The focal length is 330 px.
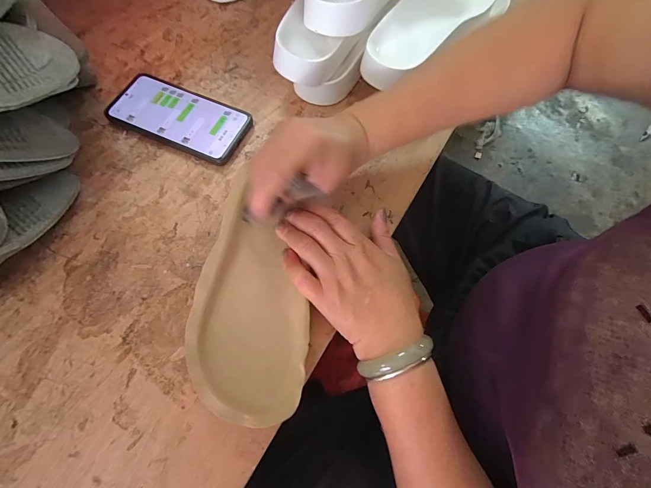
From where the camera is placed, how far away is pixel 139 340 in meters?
0.305

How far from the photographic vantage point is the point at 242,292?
11.94 inches

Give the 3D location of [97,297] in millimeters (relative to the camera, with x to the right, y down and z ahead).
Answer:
(-220, 51, 320)

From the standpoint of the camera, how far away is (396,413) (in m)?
0.270

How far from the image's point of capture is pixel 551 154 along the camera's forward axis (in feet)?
4.116

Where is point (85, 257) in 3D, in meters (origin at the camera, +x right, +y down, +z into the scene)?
(-0.243, 0.013, 0.336)

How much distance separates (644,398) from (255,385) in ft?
0.785

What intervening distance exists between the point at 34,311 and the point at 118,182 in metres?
0.152

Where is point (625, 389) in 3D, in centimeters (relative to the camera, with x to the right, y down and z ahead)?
(14.8, 7.2, 16.3)

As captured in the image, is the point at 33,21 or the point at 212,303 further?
the point at 33,21

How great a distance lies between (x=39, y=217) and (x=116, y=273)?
0.091 meters

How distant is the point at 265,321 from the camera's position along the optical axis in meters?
0.297

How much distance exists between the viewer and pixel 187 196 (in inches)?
14.42

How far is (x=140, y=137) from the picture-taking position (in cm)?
39.4

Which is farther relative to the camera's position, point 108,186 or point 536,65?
point 108,186

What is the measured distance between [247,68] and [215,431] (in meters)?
0.427

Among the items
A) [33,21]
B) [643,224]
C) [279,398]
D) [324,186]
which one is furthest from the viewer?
[33,21]

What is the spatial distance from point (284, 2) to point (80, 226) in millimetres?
432

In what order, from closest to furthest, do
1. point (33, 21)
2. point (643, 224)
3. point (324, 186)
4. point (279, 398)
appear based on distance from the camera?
point (643, 224)
point (279, 398)
point (324, 186)
point (33, 21)

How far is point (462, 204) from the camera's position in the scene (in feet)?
1.849

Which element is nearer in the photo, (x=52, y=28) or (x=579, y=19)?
(x=579, y=19)

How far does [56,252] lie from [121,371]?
146 millimetres

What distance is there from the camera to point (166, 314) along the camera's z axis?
0.315 m
